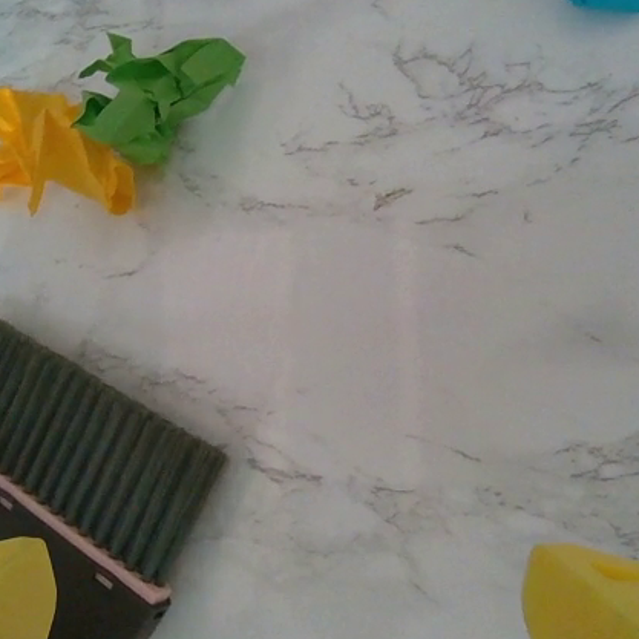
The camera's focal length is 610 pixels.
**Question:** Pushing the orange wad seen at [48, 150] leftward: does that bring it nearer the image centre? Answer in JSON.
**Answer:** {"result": "no"}

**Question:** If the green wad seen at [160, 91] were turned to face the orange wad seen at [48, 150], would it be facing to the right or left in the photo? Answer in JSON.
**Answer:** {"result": "left"}

